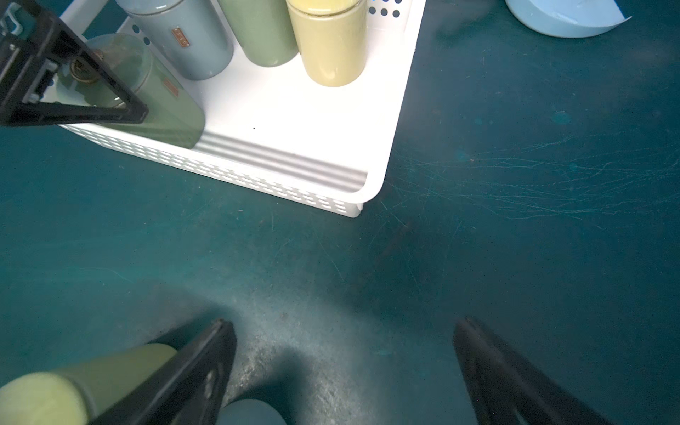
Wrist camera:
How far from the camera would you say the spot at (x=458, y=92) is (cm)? 28.2 centimeters
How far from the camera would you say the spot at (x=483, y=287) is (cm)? 21.7 centimeters
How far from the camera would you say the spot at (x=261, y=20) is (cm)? 25.2 centimeters
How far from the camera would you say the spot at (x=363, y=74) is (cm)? 29.7 centimeters
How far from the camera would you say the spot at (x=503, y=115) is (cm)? 27.0 centimeters
